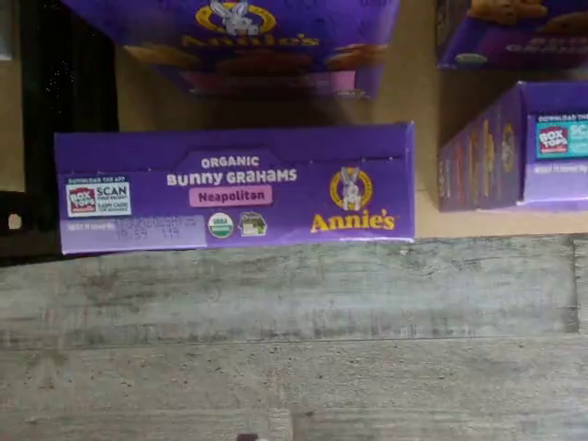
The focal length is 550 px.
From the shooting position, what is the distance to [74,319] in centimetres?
50.1

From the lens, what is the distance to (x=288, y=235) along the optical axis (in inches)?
8.18

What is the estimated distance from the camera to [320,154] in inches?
8.08

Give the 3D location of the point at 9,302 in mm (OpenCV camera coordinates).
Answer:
(-266, 66, 507)

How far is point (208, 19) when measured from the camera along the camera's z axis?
0.240 m

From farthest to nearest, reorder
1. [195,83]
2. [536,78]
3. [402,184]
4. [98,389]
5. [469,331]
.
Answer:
[98,389] → [469,331] → [536,78] → [195,83] → [402,184]

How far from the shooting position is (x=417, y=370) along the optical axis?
1.538ft

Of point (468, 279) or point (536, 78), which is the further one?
point (468, 279)

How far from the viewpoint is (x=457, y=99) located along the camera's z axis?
1.293 feet

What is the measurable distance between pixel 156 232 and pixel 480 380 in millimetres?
347

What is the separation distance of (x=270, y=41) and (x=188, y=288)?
27.8 centimetres

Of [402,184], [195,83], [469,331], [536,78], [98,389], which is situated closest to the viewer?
[402,184]

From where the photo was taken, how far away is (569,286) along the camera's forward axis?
45.7 cm

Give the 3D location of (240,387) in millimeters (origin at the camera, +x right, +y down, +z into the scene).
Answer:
(-54, 137, 485)

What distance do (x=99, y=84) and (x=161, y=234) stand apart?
0.216 m

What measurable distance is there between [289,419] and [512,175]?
0.337 metres

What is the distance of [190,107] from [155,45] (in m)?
0.136

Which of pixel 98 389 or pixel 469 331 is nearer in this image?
pixel 469 331

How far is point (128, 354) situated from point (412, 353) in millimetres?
249

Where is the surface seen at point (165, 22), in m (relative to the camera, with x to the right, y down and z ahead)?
(-0.060, -0.091, 0.244)

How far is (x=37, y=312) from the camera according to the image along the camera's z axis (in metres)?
0.504

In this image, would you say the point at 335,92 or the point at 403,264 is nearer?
the point at 335,92

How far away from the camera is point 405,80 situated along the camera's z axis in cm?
40.0
